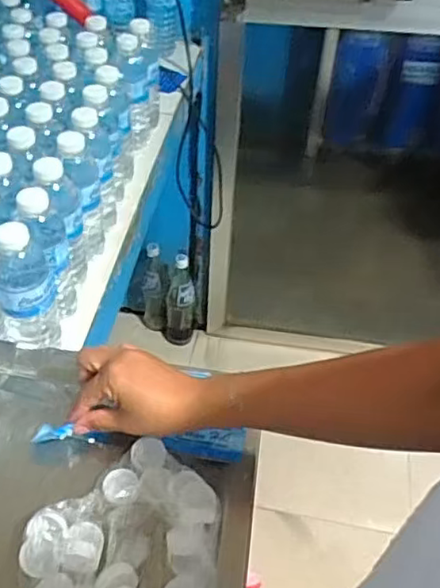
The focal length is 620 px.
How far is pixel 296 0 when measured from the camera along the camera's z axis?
44.50 inches

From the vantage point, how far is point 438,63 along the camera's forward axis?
2.057m

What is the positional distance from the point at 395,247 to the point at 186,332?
850 millimetres

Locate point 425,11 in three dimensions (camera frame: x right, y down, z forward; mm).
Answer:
(362, -501, 1133)

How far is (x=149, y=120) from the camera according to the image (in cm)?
99.5

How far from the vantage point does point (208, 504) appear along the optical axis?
1.673ft

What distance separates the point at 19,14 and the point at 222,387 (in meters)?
0.748

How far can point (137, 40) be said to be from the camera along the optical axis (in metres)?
0.901

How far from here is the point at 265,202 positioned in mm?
2090

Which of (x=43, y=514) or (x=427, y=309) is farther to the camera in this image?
(x=427, y=309)

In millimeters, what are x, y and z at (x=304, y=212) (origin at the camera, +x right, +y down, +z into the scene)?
(285, -277, 2140)

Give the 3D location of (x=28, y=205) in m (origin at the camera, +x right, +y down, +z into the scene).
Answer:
(-0.192, -0.088, 0.612)

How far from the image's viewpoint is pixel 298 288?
2.078 metres

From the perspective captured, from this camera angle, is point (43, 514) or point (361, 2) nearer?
point (43, 514)

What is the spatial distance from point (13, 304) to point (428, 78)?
1.906m

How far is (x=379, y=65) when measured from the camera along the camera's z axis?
6.755ft

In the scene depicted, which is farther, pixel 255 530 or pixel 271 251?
pixel 271 251

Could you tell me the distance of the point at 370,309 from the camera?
84.17 inches

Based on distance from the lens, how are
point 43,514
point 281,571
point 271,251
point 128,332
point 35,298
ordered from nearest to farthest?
point 43,514
point 35,298
point 281,571
point 128,332
point 271,251

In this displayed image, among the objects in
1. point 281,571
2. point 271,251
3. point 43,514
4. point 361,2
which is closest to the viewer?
point 43,514

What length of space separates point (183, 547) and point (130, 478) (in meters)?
0.082

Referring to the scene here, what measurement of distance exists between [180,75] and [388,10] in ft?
1.285

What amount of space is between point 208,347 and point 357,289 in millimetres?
607
